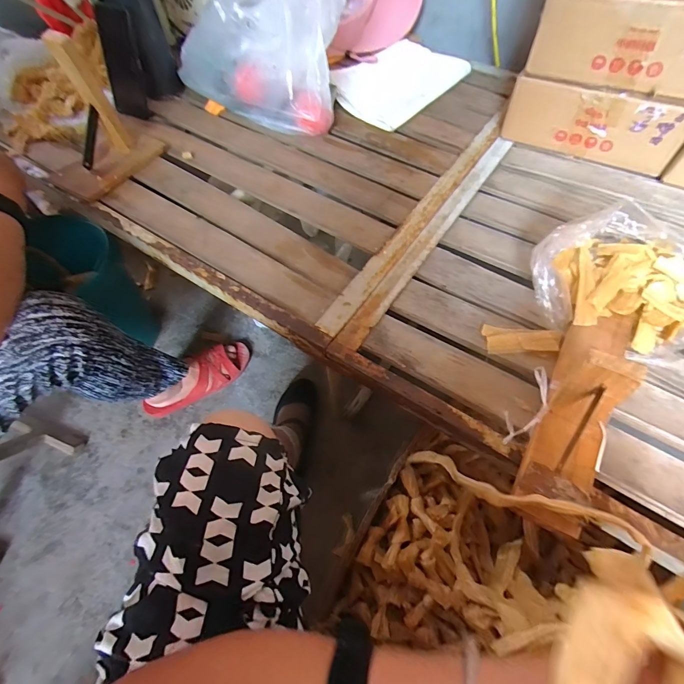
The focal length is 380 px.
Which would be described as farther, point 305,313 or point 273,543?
point 305,313

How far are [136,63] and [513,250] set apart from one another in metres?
0.775

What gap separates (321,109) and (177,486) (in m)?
0.640

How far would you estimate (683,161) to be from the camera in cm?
57.0

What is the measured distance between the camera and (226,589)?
29.7cm

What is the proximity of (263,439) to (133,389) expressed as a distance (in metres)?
0.343

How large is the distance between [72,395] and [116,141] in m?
0.522

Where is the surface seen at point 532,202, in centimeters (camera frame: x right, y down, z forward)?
(30.5, -22.3, 60.4)

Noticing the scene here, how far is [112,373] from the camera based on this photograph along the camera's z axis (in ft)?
1.704

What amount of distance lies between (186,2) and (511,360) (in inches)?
41.91

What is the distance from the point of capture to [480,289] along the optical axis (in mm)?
513

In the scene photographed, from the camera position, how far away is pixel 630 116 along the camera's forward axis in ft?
1.901

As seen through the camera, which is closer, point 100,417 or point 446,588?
point 446,588

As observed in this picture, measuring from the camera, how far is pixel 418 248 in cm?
56.6

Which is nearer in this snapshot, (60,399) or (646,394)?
(646,394)

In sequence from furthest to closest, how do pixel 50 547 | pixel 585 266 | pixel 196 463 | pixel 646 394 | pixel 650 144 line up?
pixel 50 547
pixel 650 144
pixel 585 266
pixel 646 394
pixel 196 463

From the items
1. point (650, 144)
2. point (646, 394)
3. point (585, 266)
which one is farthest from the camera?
point (650, 144)

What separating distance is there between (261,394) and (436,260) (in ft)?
1.643

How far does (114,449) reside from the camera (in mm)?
794

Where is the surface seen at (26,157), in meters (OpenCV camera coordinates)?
(-0.602, -0.352, 0.721)

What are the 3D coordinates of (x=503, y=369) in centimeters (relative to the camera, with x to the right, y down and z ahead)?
(19.3, 3.3, 45.3)

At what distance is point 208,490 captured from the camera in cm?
32.0

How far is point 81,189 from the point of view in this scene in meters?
0.653
